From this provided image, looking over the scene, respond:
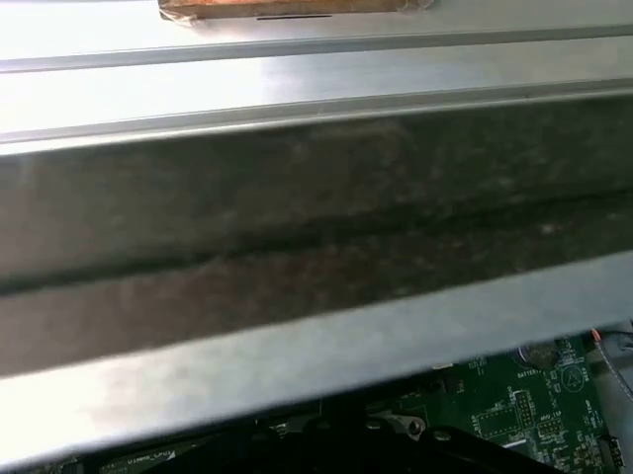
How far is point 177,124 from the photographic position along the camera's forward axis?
0.660ft

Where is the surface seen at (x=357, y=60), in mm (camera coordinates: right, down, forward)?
(24, -105, 226)

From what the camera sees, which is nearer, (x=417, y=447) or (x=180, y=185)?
(x=180, y=185)

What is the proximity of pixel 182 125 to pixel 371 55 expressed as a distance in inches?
4.55

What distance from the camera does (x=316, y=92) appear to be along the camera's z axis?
21.7cm

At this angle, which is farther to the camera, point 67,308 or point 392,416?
point 392,416

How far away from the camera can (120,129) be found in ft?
0.64

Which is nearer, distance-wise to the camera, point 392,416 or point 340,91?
point 392,416

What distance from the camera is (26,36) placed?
0.650ft

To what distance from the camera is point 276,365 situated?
1.00 inches

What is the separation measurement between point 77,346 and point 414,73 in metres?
0.24

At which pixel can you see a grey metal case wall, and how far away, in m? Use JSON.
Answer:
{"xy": [297, 228], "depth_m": 0.026}

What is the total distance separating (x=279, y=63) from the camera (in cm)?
21.7

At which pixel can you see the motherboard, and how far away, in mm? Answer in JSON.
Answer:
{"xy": [539, 399], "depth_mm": 184}

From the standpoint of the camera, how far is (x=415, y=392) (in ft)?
0.57

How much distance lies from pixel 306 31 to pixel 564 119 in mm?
224

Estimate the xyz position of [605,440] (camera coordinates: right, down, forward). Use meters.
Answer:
(0.136, 0.094, 0.183)

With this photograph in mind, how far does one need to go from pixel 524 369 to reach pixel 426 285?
0.628 ft

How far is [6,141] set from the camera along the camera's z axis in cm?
18.7
